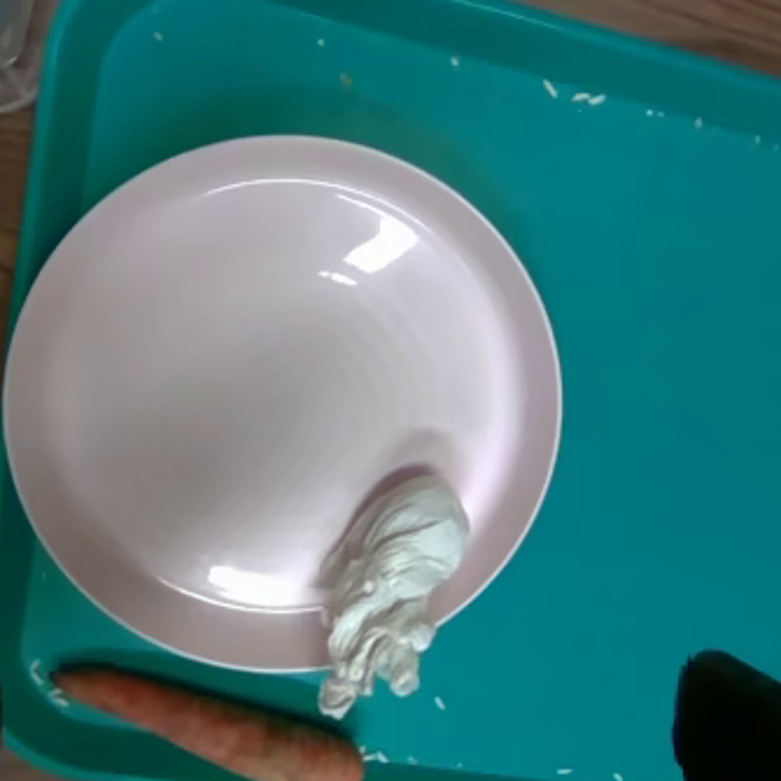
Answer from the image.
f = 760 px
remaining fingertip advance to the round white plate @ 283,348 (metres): 0.18
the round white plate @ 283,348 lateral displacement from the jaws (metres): 0.02 to the left
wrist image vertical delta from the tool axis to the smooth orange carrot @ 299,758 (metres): 0.17 down
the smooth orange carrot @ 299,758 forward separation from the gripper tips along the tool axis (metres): 0.13
